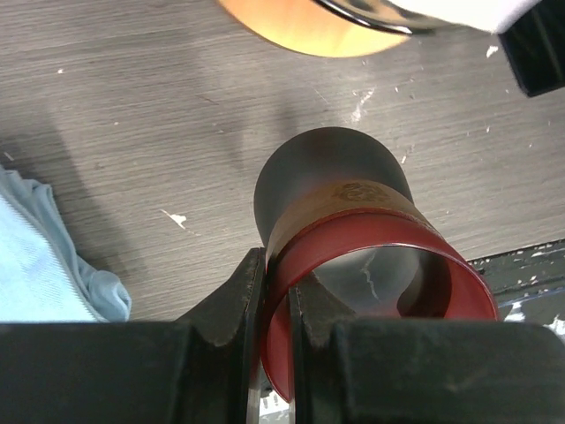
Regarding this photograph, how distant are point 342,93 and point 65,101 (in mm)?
195

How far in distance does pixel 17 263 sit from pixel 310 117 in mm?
219

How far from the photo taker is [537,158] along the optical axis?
0.347 metres

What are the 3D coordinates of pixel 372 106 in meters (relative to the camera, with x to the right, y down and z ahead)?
(0.070, -0.082, 0.297)

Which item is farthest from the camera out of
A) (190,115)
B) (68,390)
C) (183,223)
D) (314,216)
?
(183,223)

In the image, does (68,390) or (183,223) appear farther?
(183,223)

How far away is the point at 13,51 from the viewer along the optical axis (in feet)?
0.774

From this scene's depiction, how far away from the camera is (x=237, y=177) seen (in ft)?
0.972

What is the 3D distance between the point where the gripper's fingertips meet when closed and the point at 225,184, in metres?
0.157

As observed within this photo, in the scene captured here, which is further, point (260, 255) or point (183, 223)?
point (183, 223)

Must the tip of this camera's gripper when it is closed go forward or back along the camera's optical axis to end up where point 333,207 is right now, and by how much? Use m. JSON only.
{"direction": "back", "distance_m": 0.028}

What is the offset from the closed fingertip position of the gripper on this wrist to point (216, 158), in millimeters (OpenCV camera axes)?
(-46, -59, 138)

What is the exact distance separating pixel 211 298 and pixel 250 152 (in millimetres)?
208

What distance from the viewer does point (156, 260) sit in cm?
30.7

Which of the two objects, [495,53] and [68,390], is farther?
[495,53]

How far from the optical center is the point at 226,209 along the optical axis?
0.996 feet

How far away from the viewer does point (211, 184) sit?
0.963ft

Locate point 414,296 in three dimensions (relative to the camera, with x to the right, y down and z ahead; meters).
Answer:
(0.052, 0.033, 0.150)

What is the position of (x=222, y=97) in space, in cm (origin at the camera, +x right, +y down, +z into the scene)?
(-4.3, -8.1, 27.2)

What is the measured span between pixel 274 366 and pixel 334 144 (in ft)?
0.310

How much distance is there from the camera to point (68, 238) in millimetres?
266

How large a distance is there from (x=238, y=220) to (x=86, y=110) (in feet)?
0.440

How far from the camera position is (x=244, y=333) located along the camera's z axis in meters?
0.071

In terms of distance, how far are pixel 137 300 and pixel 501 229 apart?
1.126ft

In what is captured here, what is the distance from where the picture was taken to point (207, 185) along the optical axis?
0.293 metres

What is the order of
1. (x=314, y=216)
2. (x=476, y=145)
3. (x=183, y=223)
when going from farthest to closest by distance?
(x=476, y=145) → (x=183, y=223) → (x=314, y=216)

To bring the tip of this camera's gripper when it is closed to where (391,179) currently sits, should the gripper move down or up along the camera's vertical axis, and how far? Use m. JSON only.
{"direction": "up", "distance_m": 0.032}
